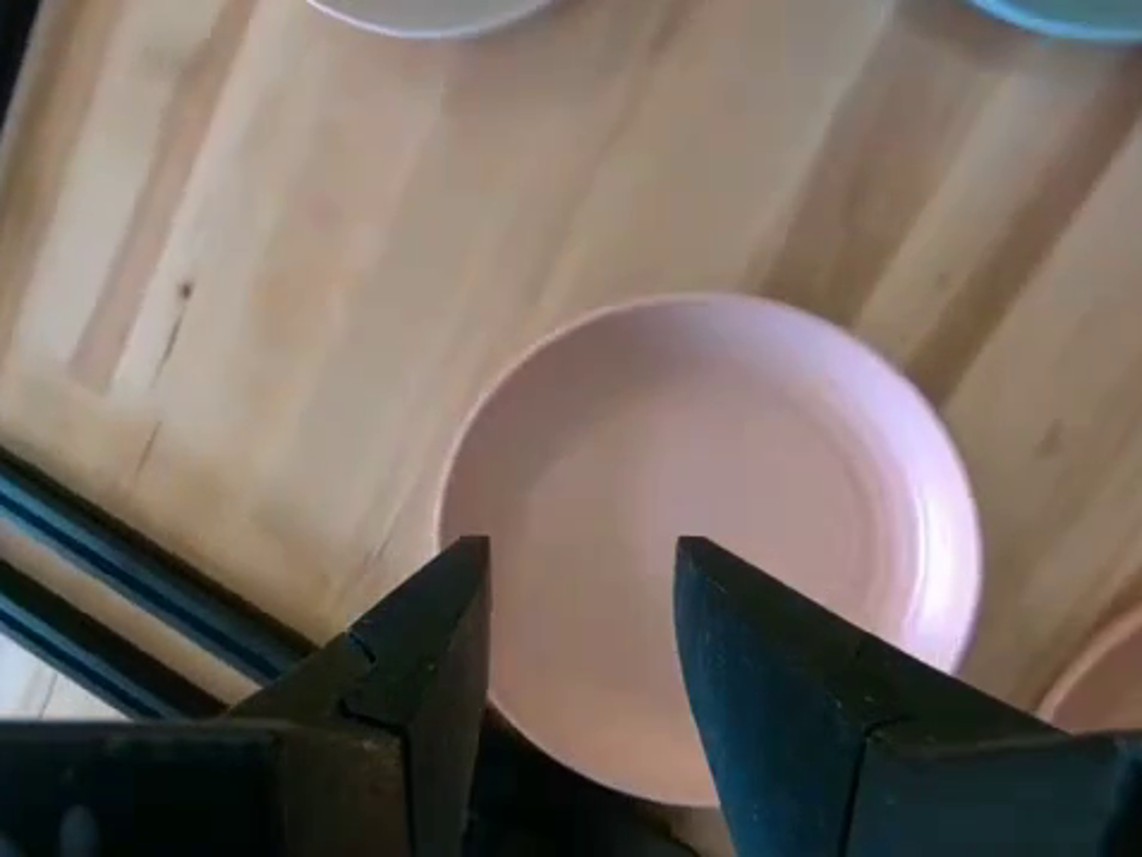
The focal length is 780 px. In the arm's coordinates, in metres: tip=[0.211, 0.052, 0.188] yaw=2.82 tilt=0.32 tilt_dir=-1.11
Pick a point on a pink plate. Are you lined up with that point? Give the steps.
Pink plate: at (700, 417)
Where the gripper would land: (669, 424)
Error right in the picture ≈ 0.013 m
Error up in the picture ≈ 0.003 m
Picture right, in the arm's axes = (cos(yaw), sin(yaw)) = (cos(2.82), sin(2.82)) = (-0.949, 0.316)
Picture up, in the arm's axes = (-sin(yaw), cos(yaw)) = (-0.316, -0.949)
Move = error right × picture right + error up × picture up = 0.013 × (-0.949, 0.316) + 0.003 × (-0.316, -0.949) = (-0.013, 0.001) m
Target = tip + move = (0.211, 0.052) + (-0.013, 0.001) = (0.198, 0.053) m
Length of the move = √((-0.013)² + 0.001²) = 0.013 m
Lined up (within 0.02 m)? 0.013 < 0.02, so yes
